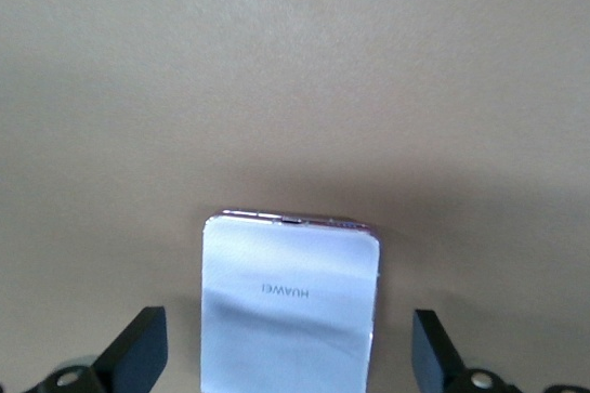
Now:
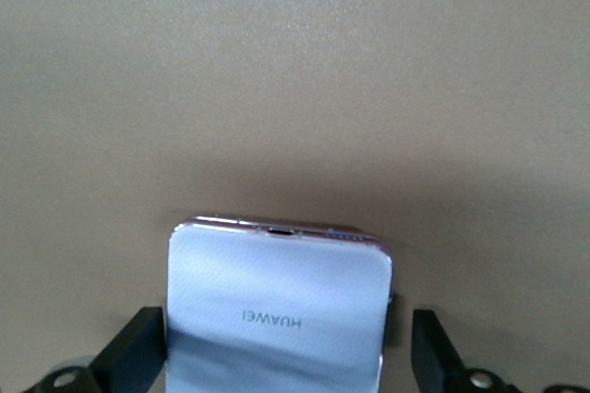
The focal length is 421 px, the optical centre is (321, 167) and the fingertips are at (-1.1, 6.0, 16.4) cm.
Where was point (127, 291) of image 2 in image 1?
[168, 276]
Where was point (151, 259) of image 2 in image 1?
[187, 247]
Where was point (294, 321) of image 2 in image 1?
[303, 292]
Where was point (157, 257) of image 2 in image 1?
[192, 245]
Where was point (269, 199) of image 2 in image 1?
[281, 196]
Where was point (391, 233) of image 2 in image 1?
[392, 225]
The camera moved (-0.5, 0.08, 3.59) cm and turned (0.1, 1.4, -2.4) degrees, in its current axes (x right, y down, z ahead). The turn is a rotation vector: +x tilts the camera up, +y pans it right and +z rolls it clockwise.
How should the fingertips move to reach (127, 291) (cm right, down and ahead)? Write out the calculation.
In image 1: (168, 276)
Lens distortion: small
With the camera's turn undone = (168, 276) rotated by (-0.1, -1.4, 2.4) degrees = (152, 271)
Disparity in x = 152 - 127 = 25 px
Pixels from centre = 152 - 321 = -169 px
Depth = (focal length · move right - pixels from centre · move ahead) / disparity = (421 · (-0.5) - (-169) · 3.59) / 25 = (-210.5 - (-606.71)) / 25 = 396.21 / 25 = 15.8 cm
Right of the camera = (x - centre x) · depth / focal length = (127 - 321) · 15.8 / 421 = -7.3 cm
Down from the camera = (y - centre y) · depth / focal length = (291 - 167) · 15.8 / 421 = 4.7 cm
From the fingertips = (right, down, depth) - fingertips = (-7.3, 4.7, 15.8) - (-1.1, 6.0, 16.4) = (-6.2, -1.3, -0.6) cm
Would closing now pinch that exact spot? no
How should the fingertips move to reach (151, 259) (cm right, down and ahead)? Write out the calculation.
In image 1: (187, 247)
Lens distortion: small
With the camera's turn undone = (187, 247) rotated by (-0.1, -1.4, 2.4) degrees = (172, 242)
Disparity in x = 172 - 151 = 21 px
Pixels from centre = 172 - 321 = -149 px
Depth = (focal length · move right - pixels from centre · move ahead) / disparity = (421 · (-0.5) - (-149) · 3.59) / 21 = (-210.5 - (-534.91)) / 21 = 324.41 / 21 = 15.4 cm
Right of the camera = (x - centre x) · depth / focal length = (151 - 321) · 15.4 / 421 = -6.2 cm
Down from the camera = (y - centre y) · depth / focal length = (259 - 167) · 15.4 / 421 = 3.4 cm
From the fingertips = (right, down, depth) - fingertips = (-6.2, 3.4, 15.4) - (-1.1, 6.0, 16.4) = (-5.1, -2.6, -1.0) cm
Would closing now pinch that exact spot? no
